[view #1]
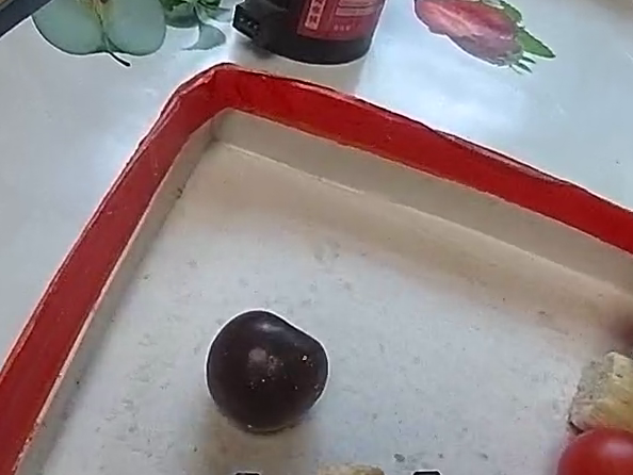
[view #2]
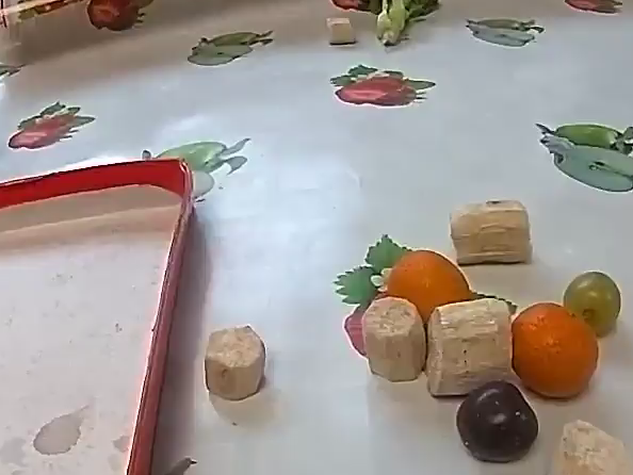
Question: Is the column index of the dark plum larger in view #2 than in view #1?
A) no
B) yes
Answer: B) yes

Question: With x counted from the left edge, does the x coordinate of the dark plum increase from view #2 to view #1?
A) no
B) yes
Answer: A) no

